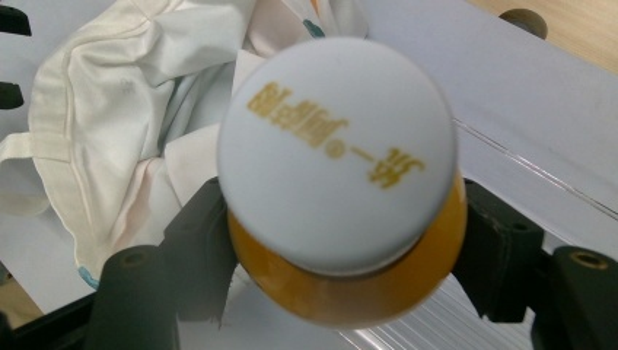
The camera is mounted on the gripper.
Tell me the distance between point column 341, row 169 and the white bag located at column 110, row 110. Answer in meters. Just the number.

0.290

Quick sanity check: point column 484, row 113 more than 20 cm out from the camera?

yes

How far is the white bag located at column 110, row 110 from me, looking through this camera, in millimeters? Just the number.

272

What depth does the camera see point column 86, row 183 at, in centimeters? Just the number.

27.0

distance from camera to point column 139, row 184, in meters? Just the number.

0.280

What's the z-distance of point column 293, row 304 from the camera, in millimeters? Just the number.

73

